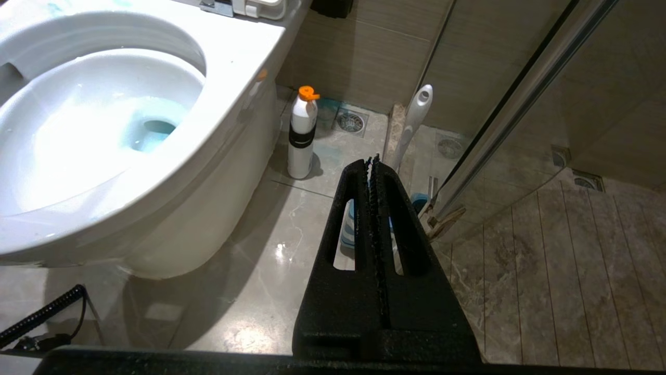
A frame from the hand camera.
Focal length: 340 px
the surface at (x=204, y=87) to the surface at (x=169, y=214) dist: 187 mm.
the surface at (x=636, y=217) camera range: 995 mm.
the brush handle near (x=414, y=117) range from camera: 491 mm.
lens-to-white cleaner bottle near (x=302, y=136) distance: 751 mm.
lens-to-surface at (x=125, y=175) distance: 370 mm.
